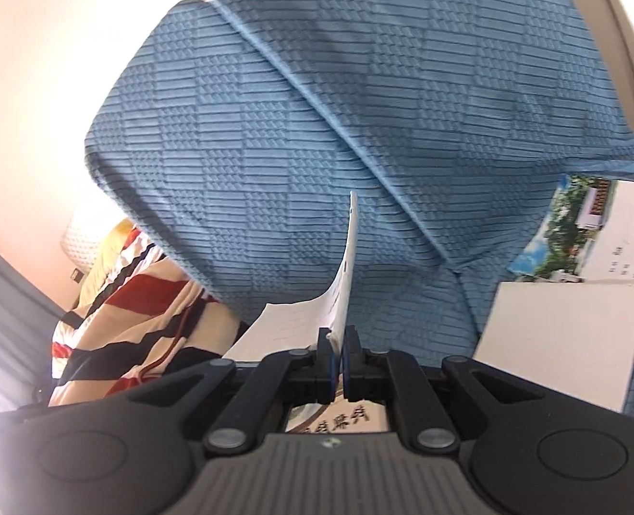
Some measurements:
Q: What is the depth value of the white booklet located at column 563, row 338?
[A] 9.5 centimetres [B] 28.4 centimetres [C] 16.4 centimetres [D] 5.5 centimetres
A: [B] 28.4 centimetres
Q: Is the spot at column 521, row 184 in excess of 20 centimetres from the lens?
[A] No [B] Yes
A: [B] Yes
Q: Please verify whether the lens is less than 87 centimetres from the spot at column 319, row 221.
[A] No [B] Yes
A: [B] Yes
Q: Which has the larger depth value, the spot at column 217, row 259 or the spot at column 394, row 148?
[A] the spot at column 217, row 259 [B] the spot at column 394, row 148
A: [A] the spot at column 217, row 259
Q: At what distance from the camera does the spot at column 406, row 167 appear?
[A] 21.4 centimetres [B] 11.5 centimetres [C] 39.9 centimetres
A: [C] 39.9 centimetres
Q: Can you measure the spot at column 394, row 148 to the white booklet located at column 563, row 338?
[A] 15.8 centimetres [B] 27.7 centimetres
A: [B] 27.7 centimetres
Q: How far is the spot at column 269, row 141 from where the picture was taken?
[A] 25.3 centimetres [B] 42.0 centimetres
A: [B] 42.0 centimetres
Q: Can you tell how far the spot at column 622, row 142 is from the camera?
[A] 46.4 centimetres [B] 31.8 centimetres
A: [B] 31.8 centimetres
